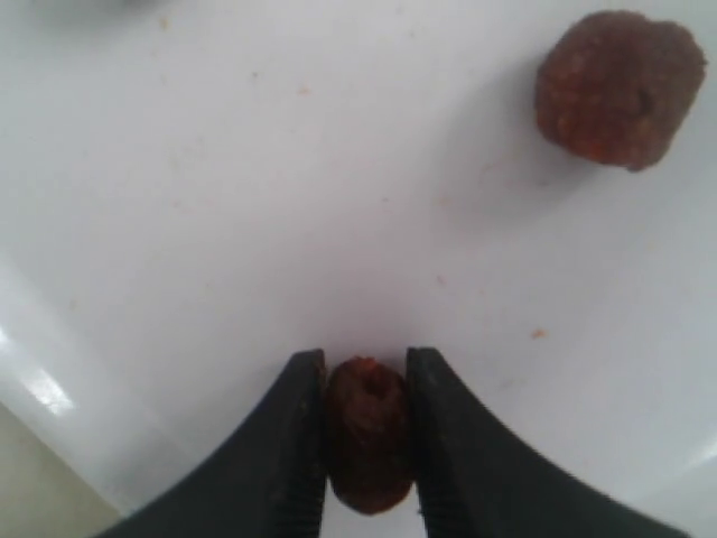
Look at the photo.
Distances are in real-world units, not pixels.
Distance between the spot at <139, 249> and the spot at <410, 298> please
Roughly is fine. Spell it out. Sixty millimetres.
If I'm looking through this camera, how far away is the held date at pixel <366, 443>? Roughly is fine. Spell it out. One hundred six millimetres.
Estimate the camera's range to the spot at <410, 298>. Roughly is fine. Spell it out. One hundred twenty-three millimetres.
